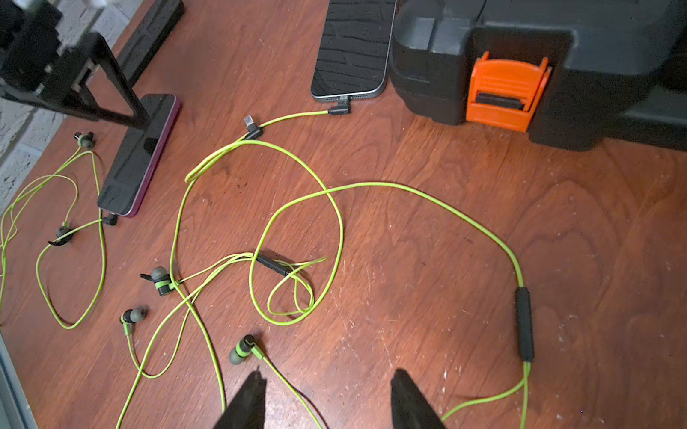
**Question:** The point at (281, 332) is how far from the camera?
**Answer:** The camera is 20.9 cm from the point at (281, 332).

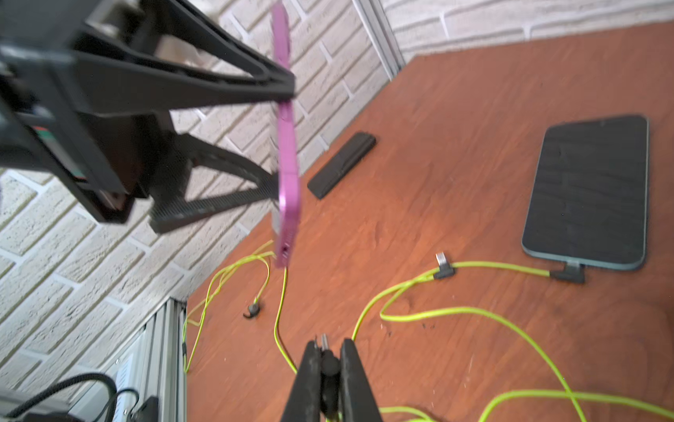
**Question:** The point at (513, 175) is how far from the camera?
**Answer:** The camera is 27.7 cm from the point at (513, 175).

